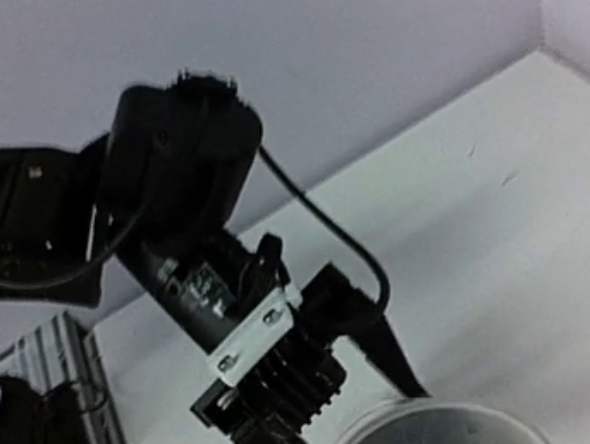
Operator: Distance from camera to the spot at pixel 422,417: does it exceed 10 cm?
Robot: Yes.
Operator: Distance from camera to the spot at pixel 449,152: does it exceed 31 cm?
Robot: Yes.
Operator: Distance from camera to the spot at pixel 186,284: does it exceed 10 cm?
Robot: Yes.
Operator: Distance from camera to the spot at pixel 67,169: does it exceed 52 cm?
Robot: No.
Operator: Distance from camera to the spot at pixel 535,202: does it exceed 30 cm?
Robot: Yes.
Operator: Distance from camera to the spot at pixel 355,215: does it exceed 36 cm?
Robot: Yes.
